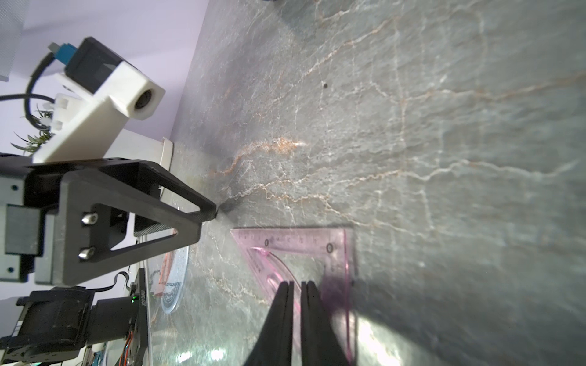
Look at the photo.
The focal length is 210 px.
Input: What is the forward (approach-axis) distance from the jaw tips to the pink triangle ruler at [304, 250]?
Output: 2.0 centimetres
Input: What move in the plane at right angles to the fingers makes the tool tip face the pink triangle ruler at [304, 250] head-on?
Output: Right 0.5 centimetres / up 0.5 centimetres
